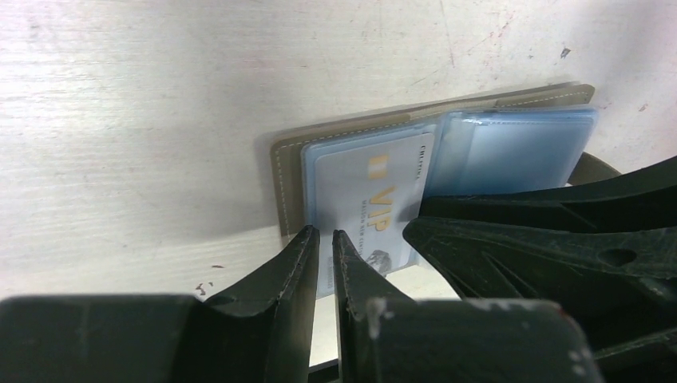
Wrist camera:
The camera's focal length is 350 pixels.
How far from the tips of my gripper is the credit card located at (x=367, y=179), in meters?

about 0.03m

